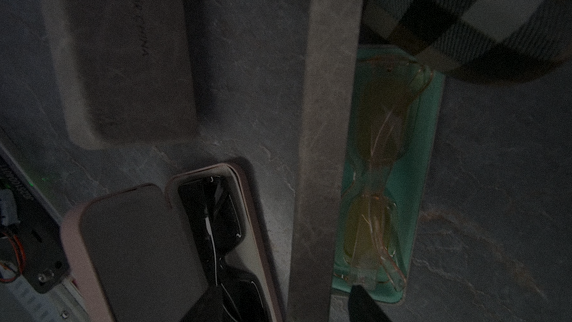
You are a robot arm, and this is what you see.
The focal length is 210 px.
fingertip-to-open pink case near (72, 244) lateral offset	Left by 0.11 metres
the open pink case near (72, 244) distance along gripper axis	0.02 metres
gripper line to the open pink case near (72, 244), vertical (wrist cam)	Up by 0.01 metres
